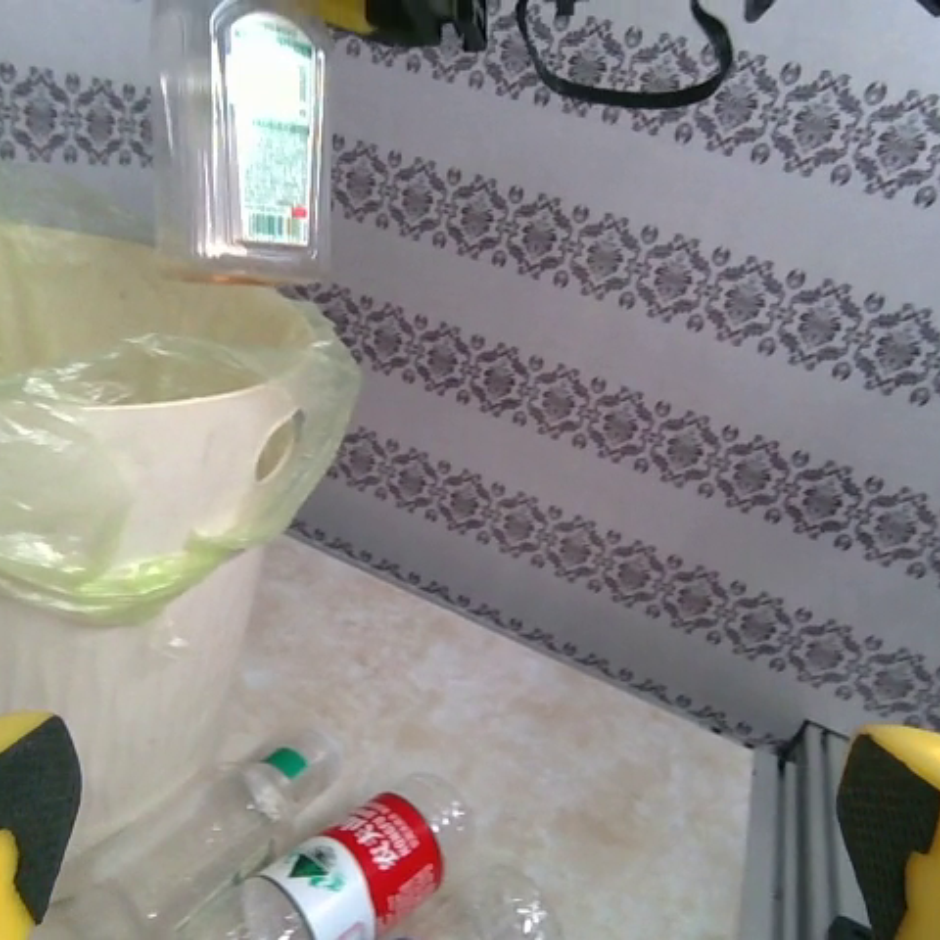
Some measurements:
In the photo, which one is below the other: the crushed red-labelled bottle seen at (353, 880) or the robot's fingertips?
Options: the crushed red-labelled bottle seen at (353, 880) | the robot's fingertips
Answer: the crushed red-labelled bottle seen at (353, 880)
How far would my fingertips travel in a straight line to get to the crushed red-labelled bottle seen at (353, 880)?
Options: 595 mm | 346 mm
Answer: 346 mm
